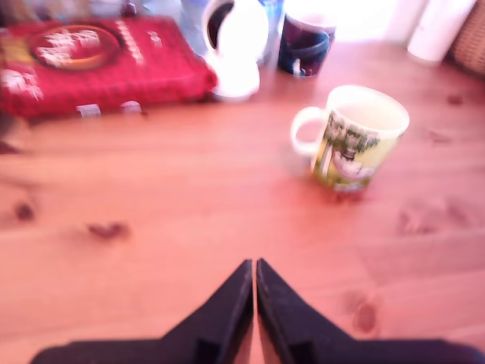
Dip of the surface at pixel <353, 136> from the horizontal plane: 87 degrees
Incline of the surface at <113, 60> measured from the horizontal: 2 degrees
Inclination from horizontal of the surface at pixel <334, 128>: 84 degrees
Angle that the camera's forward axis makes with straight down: 47 degrees
